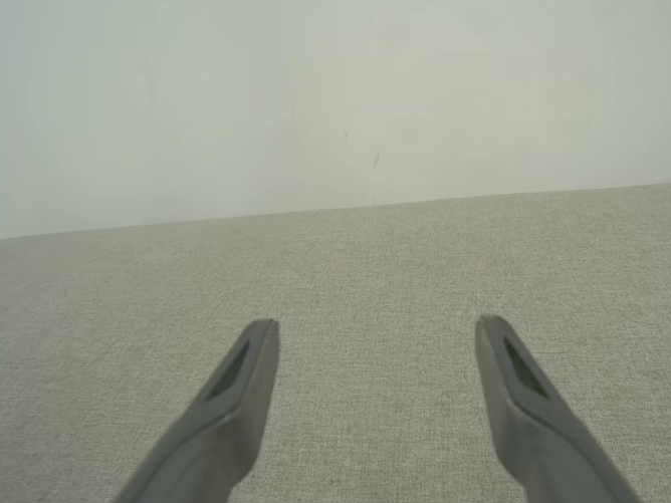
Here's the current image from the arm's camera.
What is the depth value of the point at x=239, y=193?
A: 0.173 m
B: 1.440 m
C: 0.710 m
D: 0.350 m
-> C
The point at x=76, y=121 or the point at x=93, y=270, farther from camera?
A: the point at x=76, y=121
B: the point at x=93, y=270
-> A
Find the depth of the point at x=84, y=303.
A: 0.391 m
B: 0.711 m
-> A
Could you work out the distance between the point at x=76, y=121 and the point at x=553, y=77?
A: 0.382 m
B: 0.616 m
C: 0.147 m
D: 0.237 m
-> B
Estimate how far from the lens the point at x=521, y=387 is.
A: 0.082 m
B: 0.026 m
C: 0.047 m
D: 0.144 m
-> A
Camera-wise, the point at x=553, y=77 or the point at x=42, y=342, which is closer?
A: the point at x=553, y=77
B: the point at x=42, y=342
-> B
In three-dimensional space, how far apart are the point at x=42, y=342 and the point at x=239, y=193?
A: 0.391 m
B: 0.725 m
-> A
